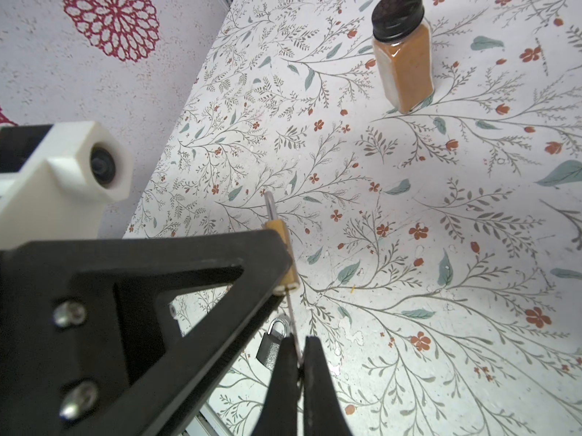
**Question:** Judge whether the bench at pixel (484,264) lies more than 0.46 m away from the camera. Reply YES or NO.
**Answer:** NO

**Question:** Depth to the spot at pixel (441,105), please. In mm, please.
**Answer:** About 265 mm

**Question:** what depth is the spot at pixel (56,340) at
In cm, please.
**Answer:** About 6.7 cm

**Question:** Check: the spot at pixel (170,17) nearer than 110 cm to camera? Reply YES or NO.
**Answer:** YES

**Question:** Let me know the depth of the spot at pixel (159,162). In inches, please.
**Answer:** About 22.3 in

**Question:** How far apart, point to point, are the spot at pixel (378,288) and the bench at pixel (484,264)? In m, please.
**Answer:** About 0.095 m

